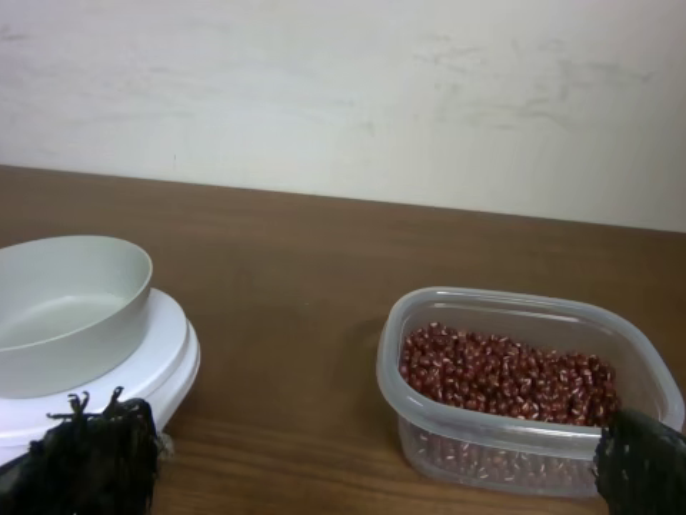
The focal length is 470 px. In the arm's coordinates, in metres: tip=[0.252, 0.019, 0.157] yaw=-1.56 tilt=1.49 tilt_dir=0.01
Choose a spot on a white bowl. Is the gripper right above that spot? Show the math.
White bowl: pixel (37, 306)
Where the gripper would land: below the picture
Error right in the picture ≈ -0.234 m
Error up in the picture ≈ 0.191 m
Picture right, in the arm's axes = (cos(yaw), sin(yaw)) = (cos(-1.56), sin(-1.56)) = (0.011, -1.000)
Picture up, in the arm's axes = (-sin(yaw), cos(yaw)) = (1.000, 0.011)
Move = error right × picture right + error up × picture up = -0.234 × (0.011, -1.000) + 0.191 × (1.000, 0.011) = (0.188, 0.236) m
Goal = tip + move = (0.252, 0.019) + (0.188, 0.236) = (0.440, 0.255) m
Distance to move = √(0.188² + 0.236²) = 0.302 m
Lined up (within 0.02 m)? 0.302 ≥ 0.02, so no
